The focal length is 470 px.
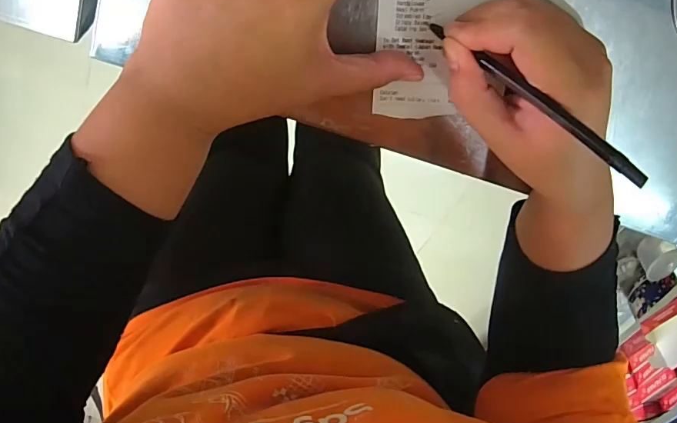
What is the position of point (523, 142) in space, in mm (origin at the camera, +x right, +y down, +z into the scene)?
(96, -33, 229)

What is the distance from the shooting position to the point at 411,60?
0.806 ft

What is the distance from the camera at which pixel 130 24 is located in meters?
0.22

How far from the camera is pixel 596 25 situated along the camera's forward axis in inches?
9.36

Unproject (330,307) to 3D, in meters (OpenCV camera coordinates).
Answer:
(-0.007, 0.098, 0.473)

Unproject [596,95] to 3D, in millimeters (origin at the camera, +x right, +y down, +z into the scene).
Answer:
(124, -50, 195)

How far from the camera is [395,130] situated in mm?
288

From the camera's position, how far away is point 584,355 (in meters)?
0.36

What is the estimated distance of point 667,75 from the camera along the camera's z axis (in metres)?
0.26

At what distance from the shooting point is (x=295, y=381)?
31.1 cm

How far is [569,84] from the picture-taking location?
0.19 meters

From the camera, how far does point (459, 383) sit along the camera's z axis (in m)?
0.43
